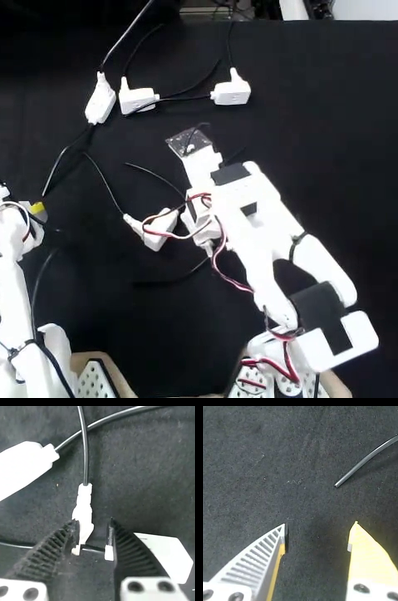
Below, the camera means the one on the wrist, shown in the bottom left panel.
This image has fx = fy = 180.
**Question:** I need to know which of the point at column 1, row 416 and the point at column 33, row 544 is farther from the camera.
**Answer:** point at column 33, row 544

**Question:** Find the distance between the small white two-prong plug at column 82, row 512 and the camera. Measure in cm. Digits only.
**Answer:** 12.6

**Question:** Along the viewing direction, how far away is the point at column 79, row 509? Measure in cm. Digits only.
**Answer:** 12.6

**Question:** Quick one: depth of the point at column 49, row 556? Measure in cm. Digits only.
**Answer:** 9.6

